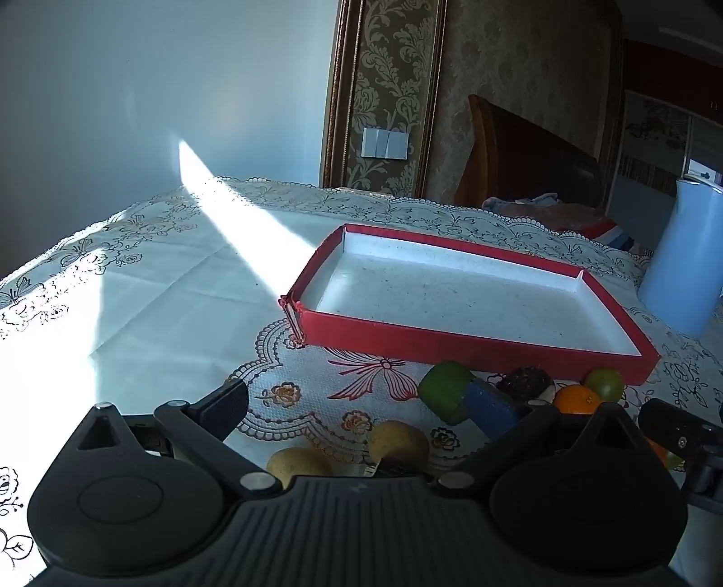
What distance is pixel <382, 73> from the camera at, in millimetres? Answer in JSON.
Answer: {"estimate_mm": 816}
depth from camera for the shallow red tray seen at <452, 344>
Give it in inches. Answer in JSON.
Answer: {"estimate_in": 8.4}
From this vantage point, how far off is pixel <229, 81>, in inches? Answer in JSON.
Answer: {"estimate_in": 26.6}
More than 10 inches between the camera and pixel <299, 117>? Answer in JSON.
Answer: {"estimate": true}
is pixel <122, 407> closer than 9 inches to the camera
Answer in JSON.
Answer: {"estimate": true}
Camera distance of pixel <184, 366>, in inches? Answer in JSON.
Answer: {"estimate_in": 7.9}
